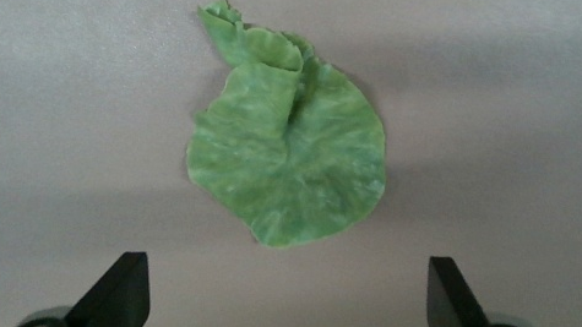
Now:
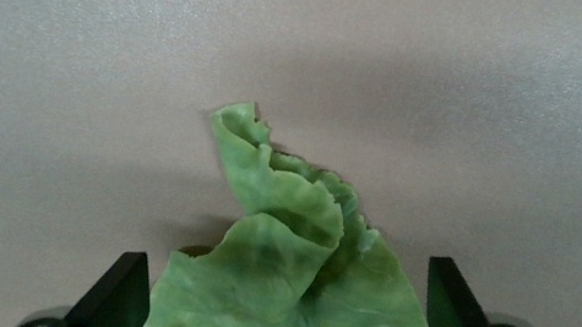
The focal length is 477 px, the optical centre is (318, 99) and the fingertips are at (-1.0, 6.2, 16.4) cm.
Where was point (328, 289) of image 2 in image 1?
[306, 110]
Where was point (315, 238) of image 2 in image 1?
[285, 69]
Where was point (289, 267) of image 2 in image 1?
[273, 94]
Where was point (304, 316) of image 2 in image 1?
[294, 134]
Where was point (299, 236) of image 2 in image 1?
[274, 69]
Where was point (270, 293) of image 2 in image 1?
[265, 117]
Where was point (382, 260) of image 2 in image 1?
[337, 81]
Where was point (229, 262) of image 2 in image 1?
[233, 102]
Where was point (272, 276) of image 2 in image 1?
[264, 104]
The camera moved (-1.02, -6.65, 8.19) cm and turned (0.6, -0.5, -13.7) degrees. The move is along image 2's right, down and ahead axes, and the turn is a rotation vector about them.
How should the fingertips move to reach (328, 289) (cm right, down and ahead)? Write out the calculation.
Match in image 1: (306, 110)
Lens distortion: small
Corrected for the turn = (306, 110) rotated by (-0.6, 0.5, 13.7) degrees = (307, 112)
Parallax in y = 112 - 289 = -177 px
Pixels from centre = 112 - 99 = 13 px
Depth = (focal length * move down - pixels from centre * move ahead) / parallax = (477 * (-6.65) - 13 * 8.19) / (-177) = (-3172.05 - 106.47) / (-177) = -3278.52 / (-177) = 18.5 cm
Right of the camera = (x - centre x) * depth / focal length = (328 - 318) * 18.5 / 477 = 0.4 cm
Down from the camera = (y - centre y) * depth / focal length = (289 - 99) * 18.5 / 477 = 7.4 cm
From the fingertips = (right, down, depth) - fingertips = (0.4, 7.4, 18.5) - (-1.0, 6.2, 16.4) = (1.4, 1.2, 2.1) cm
Would closing now pinch that exact spot? no
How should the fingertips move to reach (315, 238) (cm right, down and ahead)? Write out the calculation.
Match in image 1: (285, 69)
Lens distortion: small
Corrected for the turn = (285, 69) rotated by (-0.6, 0.5, 13.7) degrees = (297, 68)
Parallax in y = 68 - 238 = -170 px
Pixels from centre = 68 - 99 = -31 px
Depth = (focal length * move down - pixels from centre * move ahead) / parallax = (477 * (-6.65) - (-31) * 8.19) / (-170) = (-3172.05 - (-253.89)) / (-170) = -2918.16 / (-170) = 17.2 cm
Right of the camera = (x - centre x) * depth / focal length = (315 - 318) * 17.2 / 477 = -0.1 cm
Down from the camera = (y - centre y) * depth / focal length = (238 - 99) * 17.2 / 477 = 5.0 cm
From the fingertips = (right, down, depth) - fingertips = (-0.1, 5.0, 17.2) - (-1.0, 6.2, 16.4) = (0.9, -1.2, 0.8) cm
Would closing now pinch that exact spot? maybe
